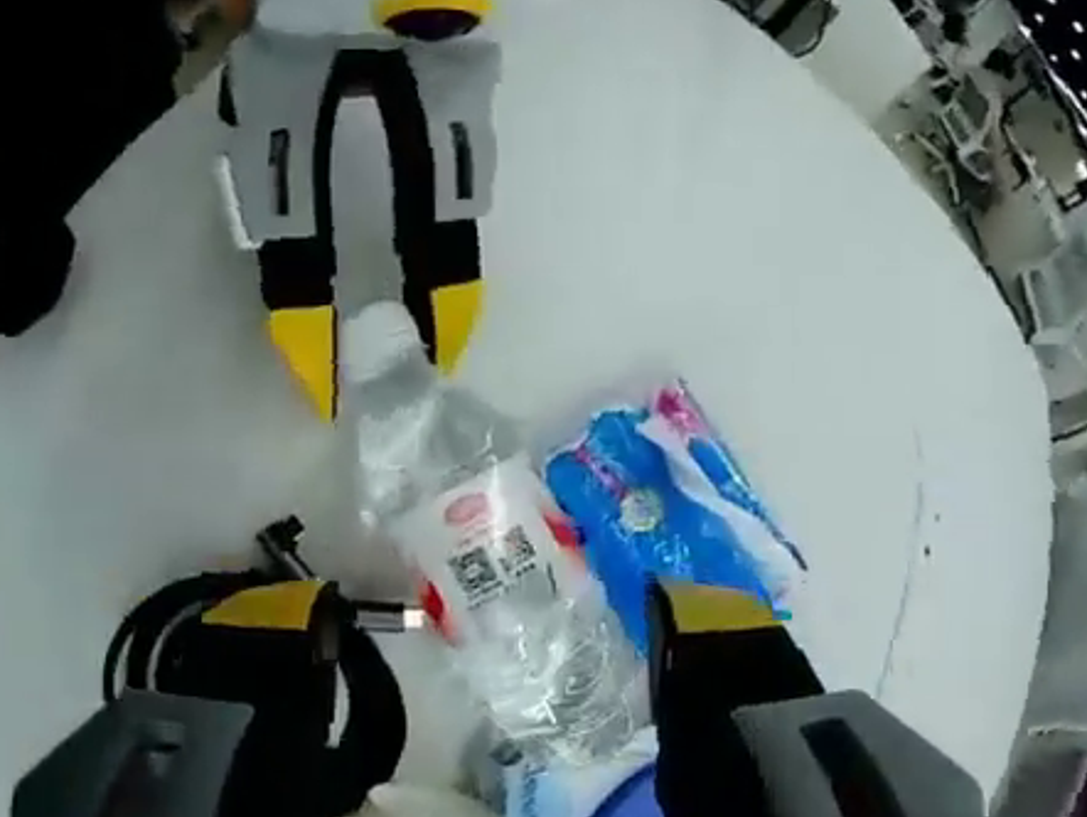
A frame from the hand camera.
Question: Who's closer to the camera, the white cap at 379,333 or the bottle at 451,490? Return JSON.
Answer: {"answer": "bottle"}

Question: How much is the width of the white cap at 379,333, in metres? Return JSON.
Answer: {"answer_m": 0.029}

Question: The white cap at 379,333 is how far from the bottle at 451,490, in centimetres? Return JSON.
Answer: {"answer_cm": 6.0}

